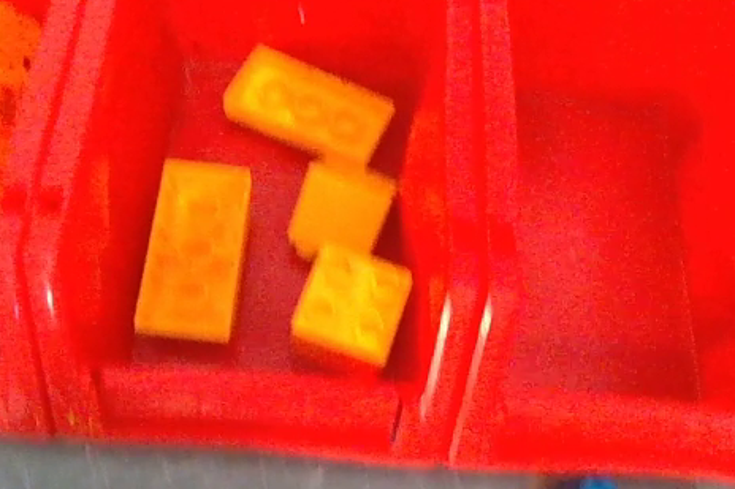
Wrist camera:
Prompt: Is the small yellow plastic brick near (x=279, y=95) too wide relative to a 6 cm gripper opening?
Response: No.

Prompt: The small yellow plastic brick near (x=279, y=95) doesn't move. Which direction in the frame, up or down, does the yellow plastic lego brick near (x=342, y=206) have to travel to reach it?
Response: up

